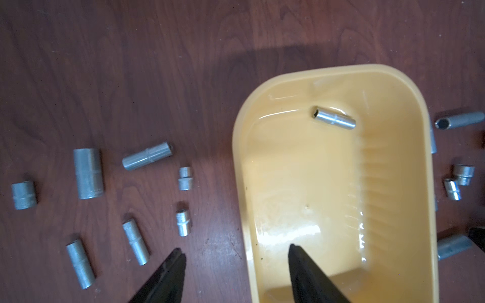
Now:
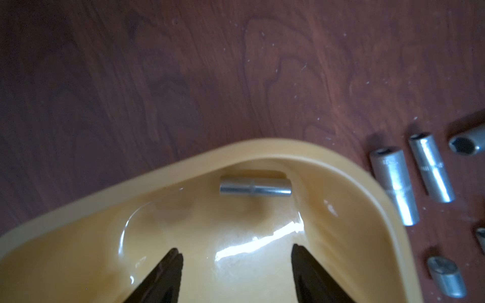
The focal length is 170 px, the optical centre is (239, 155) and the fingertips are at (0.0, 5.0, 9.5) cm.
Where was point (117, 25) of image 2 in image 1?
[275, 10]
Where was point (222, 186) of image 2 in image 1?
[318, 114]
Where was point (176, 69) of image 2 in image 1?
[301, 43]
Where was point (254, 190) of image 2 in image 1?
[335, 120]
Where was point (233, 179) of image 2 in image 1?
[323, 112]
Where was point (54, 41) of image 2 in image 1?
[238, 8]
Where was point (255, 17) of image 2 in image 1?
[348, 28]
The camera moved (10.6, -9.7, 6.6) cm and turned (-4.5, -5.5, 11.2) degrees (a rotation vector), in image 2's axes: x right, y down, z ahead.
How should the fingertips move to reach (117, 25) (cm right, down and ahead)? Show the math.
In image 1: (275, 10)
Lens distortion: small
With the camera's turn undone = (275, 10) rotated by (4.5, 5.5, -11.2) degrees = (262, -24)
Shift in x = 262 - 117 = 145 px
Pixels from centre = 262 - 239 = 23 px
Depth = (focal length · move right - pixels from centre · move ahead) / shift = (170 · 10.6 - 23 · 6.6) / 145 = (1802 - 151.8) / 145 = 1650.2 / 145 = 11.4 cm
Right of the camera ≈ -8.2 cm
Down from the camera ≈ -8.2 cm
From the fingertips = (right, down, depth) - fingertips = (-8.2, -8.2, 11.4) - (0.0, 5.0, 9.5) = (-8.2, -13.2, 1.9) cm
Is that point where the fingertips would close? no
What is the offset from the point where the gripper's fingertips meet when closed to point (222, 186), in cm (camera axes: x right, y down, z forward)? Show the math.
In image 1: (318, 114)
Lens distortion: small
With the camera's turn undone = (318, 114) rotated by (4.5, 5.5, -11.2) degrees = (329, 80)
Shift in x = 329 - 222 = 107 px
Pixels from centre = 329 - 239 = 90 px
Depth = (focal length · move right - pixels from centre · move ahead) / shift = (170 · 10.6 - 90 · 6.6) / 107 = (1802 - 594) / 107 = 1208 / 107 = 11.3 cm
Right of the camera = (x - centre x) · depth / focal length = (222 - 239) · 11.3 / 170 = -1.1 cm
Down from the camera = (y - centre y) · depth / focal length = (186 - 155) · 11.3 / 170 = 2.1 cm
From the fingertips = (right, down, depth) - fingertips = (-1.1, 2.1, 11.3) - (0.0, 5.0, 9.5) = (-1.1, -2.9, 1.8) cm
Is that point where the fingertips would close? no
